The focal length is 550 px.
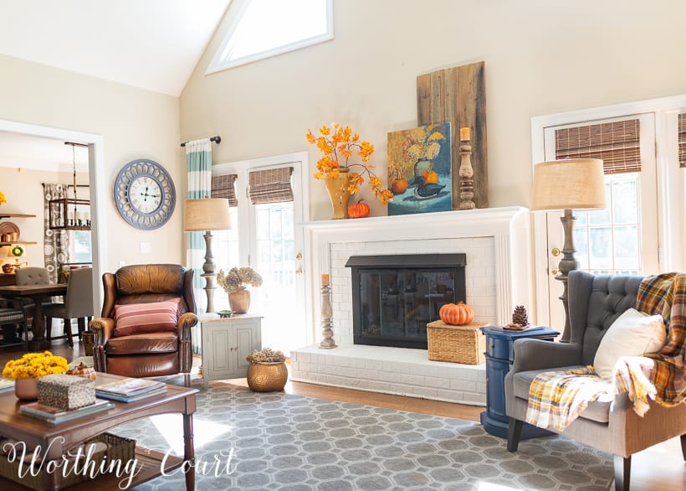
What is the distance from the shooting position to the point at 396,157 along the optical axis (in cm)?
461

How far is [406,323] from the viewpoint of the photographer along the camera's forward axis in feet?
14.9

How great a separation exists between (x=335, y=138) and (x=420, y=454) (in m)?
2.83

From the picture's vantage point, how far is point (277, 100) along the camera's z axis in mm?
5461

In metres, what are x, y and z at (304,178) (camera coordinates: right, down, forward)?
(-0.37, -0.64, 5.26)

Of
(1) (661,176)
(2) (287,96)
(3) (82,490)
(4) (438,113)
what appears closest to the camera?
(3) (82,490)

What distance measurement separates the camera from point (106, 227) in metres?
5.52

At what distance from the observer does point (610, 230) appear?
3.90 m

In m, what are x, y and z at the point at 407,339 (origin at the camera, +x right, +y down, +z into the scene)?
(0.53, 0.78, 4.50)

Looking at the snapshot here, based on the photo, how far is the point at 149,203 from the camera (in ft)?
19.4

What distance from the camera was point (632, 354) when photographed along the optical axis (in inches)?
98.8

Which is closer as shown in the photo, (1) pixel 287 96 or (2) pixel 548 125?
(2) pixel 548 125

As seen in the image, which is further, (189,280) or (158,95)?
(158,95)

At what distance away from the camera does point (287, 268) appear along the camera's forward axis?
17.8 feet

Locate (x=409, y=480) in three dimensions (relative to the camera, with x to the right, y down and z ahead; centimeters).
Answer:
(32, 112, 260)

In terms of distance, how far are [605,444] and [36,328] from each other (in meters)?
6.32

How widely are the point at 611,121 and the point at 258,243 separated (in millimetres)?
3403

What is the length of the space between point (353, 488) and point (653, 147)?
2.98 metres

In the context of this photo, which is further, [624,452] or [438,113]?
[438,113]

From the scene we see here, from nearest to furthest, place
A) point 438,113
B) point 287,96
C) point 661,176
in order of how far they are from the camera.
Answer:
point 661,176
point 438,113
point 287,96

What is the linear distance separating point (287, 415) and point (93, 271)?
2867 mm

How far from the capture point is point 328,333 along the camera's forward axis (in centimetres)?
463

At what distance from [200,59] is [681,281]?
5.22 metres
